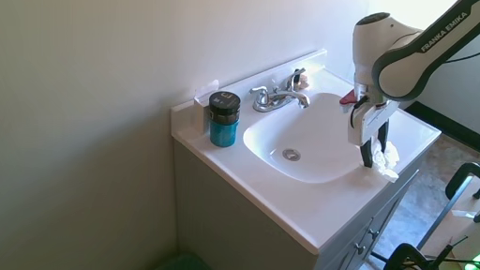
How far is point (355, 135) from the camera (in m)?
0.80
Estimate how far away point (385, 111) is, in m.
0.86
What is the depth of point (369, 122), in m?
0.82
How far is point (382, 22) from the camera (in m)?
0.71
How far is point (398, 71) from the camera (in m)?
0.64
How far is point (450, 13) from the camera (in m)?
0.57
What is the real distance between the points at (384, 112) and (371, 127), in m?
0.07
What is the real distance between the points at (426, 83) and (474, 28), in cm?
11.1
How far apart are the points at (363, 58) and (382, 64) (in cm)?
10.1
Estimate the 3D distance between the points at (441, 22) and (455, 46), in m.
0.04
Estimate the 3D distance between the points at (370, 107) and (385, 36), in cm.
15.2
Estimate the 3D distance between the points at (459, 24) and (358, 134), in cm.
28.9
